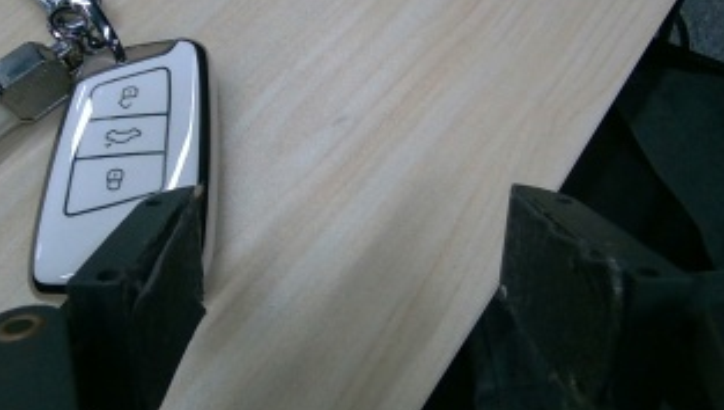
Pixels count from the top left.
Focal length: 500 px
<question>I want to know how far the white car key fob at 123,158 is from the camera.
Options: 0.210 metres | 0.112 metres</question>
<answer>0.112 metres</answer>
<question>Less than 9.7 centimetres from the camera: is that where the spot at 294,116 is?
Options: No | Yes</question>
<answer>No</answer>
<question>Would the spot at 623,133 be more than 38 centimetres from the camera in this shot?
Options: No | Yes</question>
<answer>No</answer>
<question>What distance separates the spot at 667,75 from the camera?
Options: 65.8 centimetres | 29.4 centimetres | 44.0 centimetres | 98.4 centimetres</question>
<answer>29.4 centimetres</answer>
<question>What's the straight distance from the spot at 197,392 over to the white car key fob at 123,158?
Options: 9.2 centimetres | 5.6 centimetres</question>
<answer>5.6 centimetres</answer>
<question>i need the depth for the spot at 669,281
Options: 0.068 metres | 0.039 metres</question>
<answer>0.068 metres</answer>
